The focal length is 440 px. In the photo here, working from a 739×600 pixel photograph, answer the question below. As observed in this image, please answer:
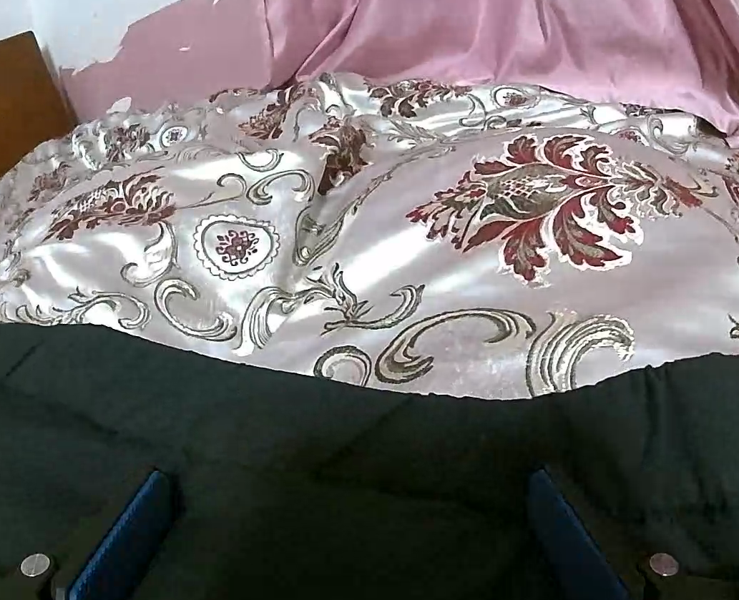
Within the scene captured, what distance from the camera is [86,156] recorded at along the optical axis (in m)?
0.88

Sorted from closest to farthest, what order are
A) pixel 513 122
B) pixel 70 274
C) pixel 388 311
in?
pixel 388 311 → pixel 70 274 → pixel 513 122

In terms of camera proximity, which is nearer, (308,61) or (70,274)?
(70,274)

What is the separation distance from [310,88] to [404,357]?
0.58 m

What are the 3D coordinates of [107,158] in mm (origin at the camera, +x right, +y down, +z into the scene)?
(-568, -329, 818)

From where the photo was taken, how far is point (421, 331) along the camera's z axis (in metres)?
0.21

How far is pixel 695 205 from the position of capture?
0.21 meters

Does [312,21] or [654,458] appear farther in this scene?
[312,21]

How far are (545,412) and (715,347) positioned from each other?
0.09m

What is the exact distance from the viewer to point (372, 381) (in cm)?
19.4

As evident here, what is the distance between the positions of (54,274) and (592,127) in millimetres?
681

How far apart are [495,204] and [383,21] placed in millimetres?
764

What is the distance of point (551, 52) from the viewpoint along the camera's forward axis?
0.73 meters

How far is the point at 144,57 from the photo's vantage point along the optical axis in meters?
1.03

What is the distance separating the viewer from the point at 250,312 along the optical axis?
0.32m

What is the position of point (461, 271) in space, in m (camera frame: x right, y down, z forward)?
(0.047, -0.015, 0.225)

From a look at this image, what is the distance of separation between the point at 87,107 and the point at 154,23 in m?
0.42

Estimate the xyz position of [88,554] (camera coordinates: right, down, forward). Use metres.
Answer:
(-0.056, 0.050, 0.064)

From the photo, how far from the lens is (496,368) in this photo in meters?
0.17

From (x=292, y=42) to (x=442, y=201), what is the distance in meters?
0.78

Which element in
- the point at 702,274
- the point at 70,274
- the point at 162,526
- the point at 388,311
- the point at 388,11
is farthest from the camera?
the point at 388,11

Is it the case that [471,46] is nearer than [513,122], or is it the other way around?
[513,122]

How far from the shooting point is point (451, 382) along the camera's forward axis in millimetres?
171
